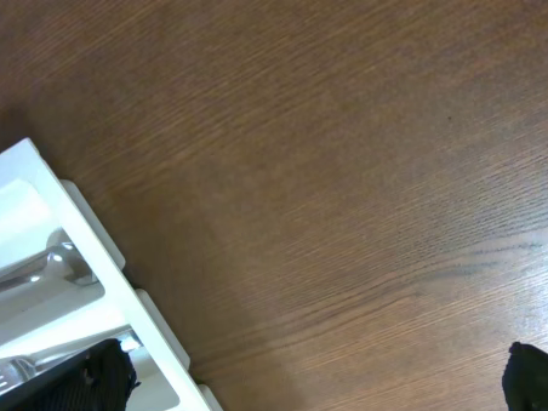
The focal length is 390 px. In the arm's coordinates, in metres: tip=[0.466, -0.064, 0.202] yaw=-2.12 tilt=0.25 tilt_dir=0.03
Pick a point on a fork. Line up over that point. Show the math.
Fork: at (12, 370)
Spot straight below the gripper: (355, 202)
Gap right in the image ≈ -0.329 m
Gap up in the image ≈ -0.177 m
Image right, in the arm's axes = (cos(yaw), sin(yaw)) = (cos(-2.12), sin(-2.12)) = (-0.522, -0.853)
Image up, in the arm's axes = (-sin(yaw), cos(yaw)) = (0.853, -0.522)
Move = gap right × image right + gap up × image up = -0.329 × (-0.522, -0.853) + (-0.177) × (0.853, -0.522) = (0.021, 0.373) m
New position = tip + move = (0.466, -0.064) + (0.021, 0.373) = (0.487, 0.309) m
Distance to move = √(0.021² + 0.373²) = 0.374 m
Lined up already (within 0.02 m)? 0.374 ≥ 0.02, so no
